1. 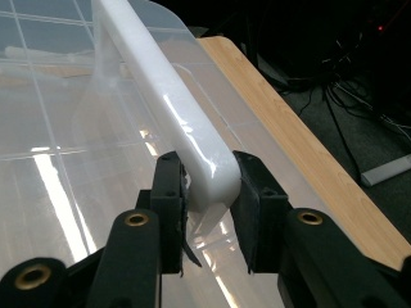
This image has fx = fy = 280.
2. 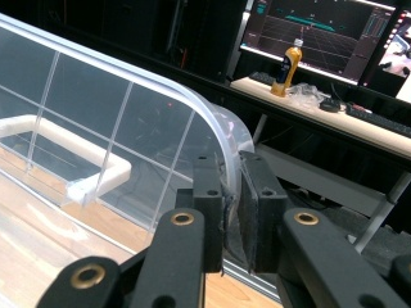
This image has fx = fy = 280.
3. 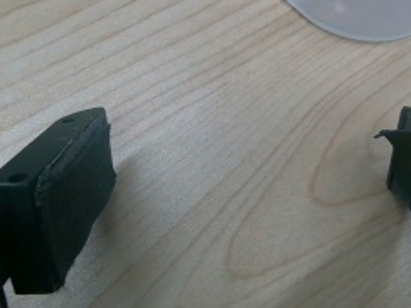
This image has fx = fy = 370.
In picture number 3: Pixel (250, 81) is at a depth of 11.7 centimeters.
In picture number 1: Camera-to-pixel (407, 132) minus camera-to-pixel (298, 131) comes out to 117.6 centimeters.
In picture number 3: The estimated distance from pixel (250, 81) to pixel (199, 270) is 6.0 centimeters.
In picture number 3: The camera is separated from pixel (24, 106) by 11.7 centimeters.
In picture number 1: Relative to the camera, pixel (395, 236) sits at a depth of 40.0 centimeters.
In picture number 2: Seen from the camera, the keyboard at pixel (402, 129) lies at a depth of 116.4 centimeters.
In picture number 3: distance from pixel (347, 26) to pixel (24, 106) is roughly 11.1 centimeters
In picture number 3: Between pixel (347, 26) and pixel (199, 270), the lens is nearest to pixel (199, 270).
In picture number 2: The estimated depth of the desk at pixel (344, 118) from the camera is 109.7 centimeters.
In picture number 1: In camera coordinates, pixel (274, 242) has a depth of 7.9 centimeters.
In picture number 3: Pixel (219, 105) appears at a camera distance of 11.5 centimeters.
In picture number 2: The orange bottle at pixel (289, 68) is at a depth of 109.0 centimeters.
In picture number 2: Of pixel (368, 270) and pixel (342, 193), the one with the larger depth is pixel (342, 193).
